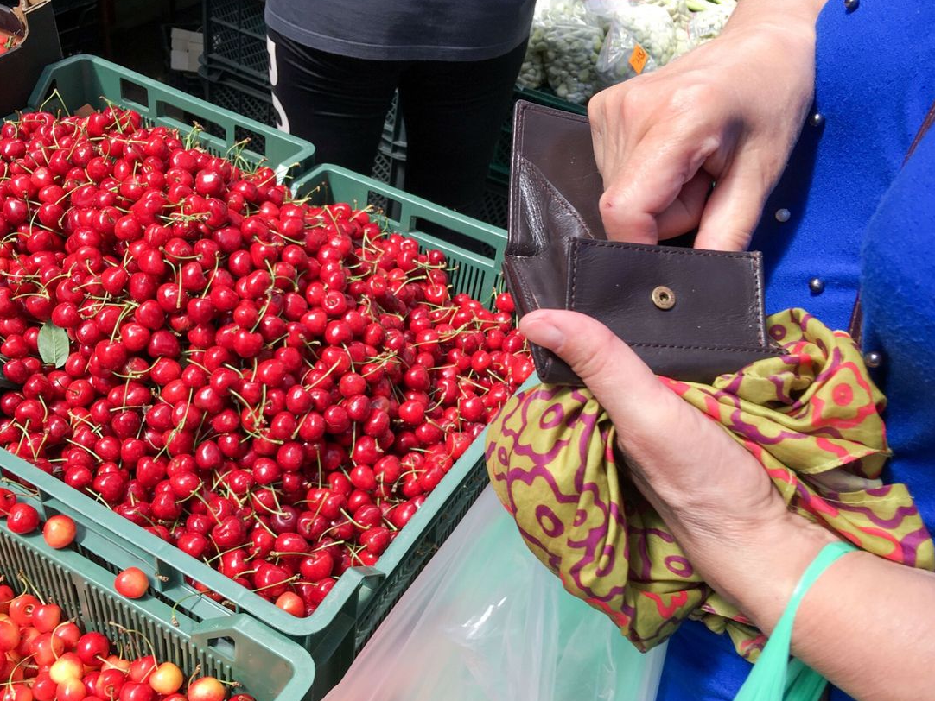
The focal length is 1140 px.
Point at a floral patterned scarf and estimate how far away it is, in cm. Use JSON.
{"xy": [765, 419], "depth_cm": 67.9}
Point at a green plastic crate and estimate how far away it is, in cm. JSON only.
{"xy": [171, 564], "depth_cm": 90.1}
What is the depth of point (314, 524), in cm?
101.1
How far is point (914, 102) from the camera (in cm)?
69.7
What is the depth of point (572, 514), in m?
0.69
